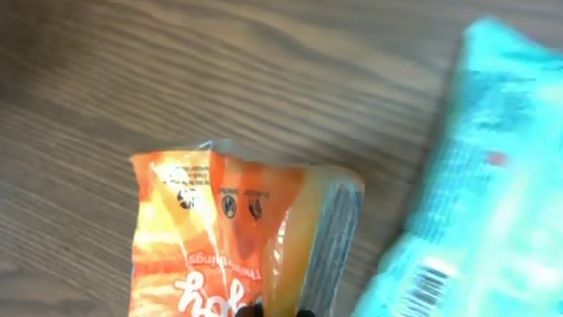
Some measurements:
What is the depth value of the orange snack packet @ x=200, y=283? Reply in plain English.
Looks like 10.4 centimeters.
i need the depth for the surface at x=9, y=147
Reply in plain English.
Roughly 25.4 centimeters from the viewpoint.
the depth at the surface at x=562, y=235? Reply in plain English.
Maybe 16.0 centimeters.
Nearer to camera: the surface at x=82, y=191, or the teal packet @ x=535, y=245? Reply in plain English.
The teal packet @ x=535, y=245 is closest.
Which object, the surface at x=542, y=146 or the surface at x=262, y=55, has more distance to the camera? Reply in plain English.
Farther: the surface at x=262, y=55
